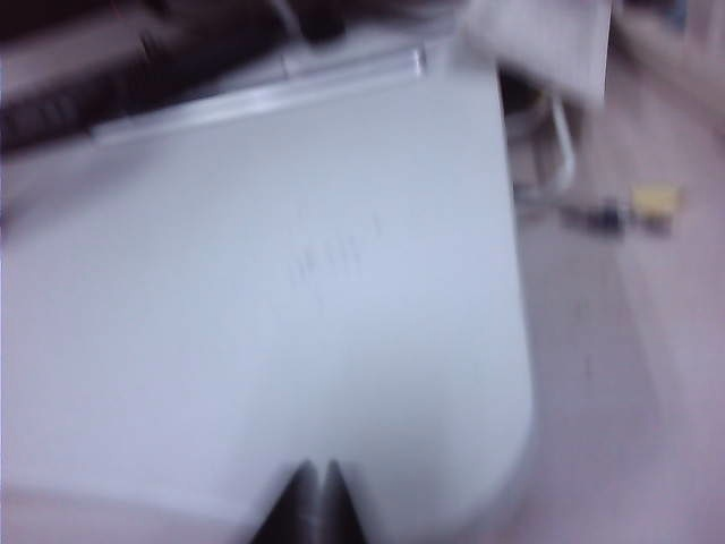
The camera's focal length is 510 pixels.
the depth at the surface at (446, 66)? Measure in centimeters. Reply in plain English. I'd say 37.3 cm.
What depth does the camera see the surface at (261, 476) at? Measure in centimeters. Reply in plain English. 17.3 cm.
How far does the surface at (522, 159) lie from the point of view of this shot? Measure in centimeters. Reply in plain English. Roughly 36.5 cm.
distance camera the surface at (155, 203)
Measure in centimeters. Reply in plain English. 34.2 cm, roughly.
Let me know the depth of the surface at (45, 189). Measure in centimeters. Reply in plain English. I'd estimate 41.5 cm.
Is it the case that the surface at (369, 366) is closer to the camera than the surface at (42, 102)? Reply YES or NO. YES
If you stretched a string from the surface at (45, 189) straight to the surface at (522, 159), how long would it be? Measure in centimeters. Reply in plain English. Roughly 37.1 cm.
